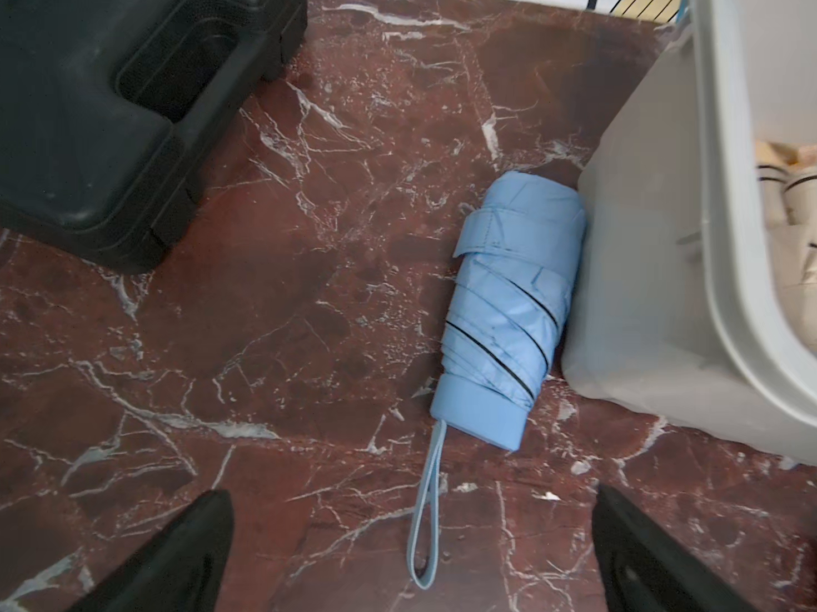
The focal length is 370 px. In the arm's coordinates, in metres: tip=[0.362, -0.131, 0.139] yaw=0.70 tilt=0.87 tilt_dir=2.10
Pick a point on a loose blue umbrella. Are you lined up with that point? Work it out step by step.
Loose blue umbrella: at (507, 307)
Spot straight below the gripper: (363, 477)
Offset right in the picture: about 0.075 m
Offset up in the picture: about 0.084 m
Picture right, in the arm's axes = (cos(yaw), sin(yaw)) = (cos(0.70), sin(0.70)) = (0.765, 0.644)
Picture up, in the arm's axes = (-sin(yaw), cos(yaw)) = (-0.644, 0.765)
Move = offset right * picture right + offset up * picture up = 0.075 * (0.765, 0.644) + 0.084 * (-0.644, 0.765) = (0.003, 0.113) m
Target = tip + move = (0.362, -0.131) + (0.003, 0.113) = (0.365, -0.018) m
Distance to move = sqrt(0.003^2 + 0.113^2) = 0.113 m
Lined up (within 0.02 m)? 0.113 >= 0.02, so no
